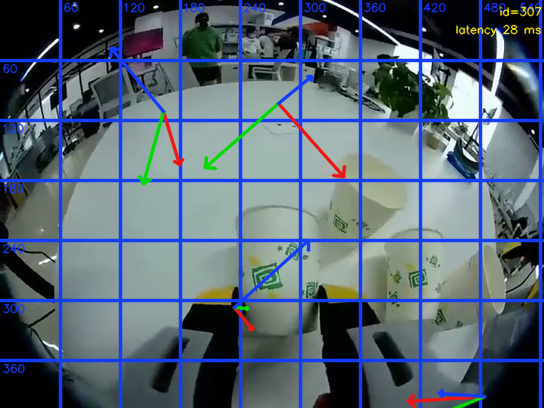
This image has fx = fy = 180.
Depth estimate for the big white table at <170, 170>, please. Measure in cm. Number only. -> 24.1
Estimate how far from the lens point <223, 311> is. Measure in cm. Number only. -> 7.7
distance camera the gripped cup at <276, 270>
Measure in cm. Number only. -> 9.5
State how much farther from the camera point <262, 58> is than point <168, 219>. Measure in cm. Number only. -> 292.5
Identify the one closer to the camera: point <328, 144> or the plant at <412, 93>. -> point <328, 144>
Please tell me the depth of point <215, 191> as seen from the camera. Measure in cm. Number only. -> 22.1
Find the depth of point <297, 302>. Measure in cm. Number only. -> 8.9
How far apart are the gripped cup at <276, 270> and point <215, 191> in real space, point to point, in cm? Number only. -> 15.7
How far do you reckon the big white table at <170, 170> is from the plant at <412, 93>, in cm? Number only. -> 76.7
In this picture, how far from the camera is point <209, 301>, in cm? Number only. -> 8.5
